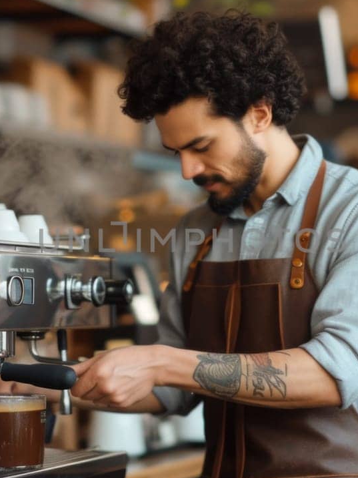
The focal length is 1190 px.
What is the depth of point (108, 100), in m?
4.914
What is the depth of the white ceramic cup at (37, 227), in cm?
189.4
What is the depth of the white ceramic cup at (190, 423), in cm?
287.5
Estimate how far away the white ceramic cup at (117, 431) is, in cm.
259.6
